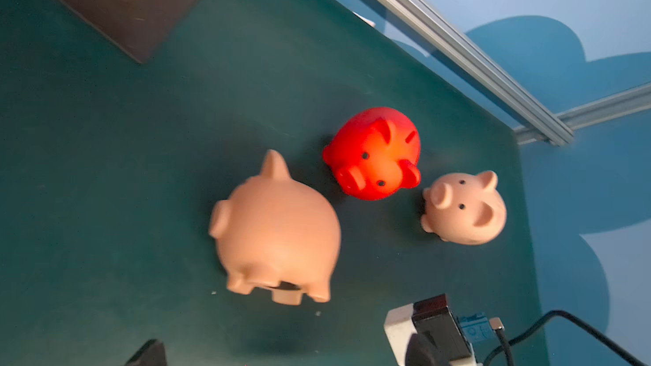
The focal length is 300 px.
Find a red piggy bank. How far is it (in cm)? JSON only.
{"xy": [370, 156], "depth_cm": 33.4}
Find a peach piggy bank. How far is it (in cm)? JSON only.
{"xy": [276, 224], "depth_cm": 24.1}
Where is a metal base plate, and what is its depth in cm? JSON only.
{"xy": [134, 16], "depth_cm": 30.2}
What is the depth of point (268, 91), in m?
0.372
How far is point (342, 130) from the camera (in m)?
0.360
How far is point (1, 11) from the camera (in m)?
0.248
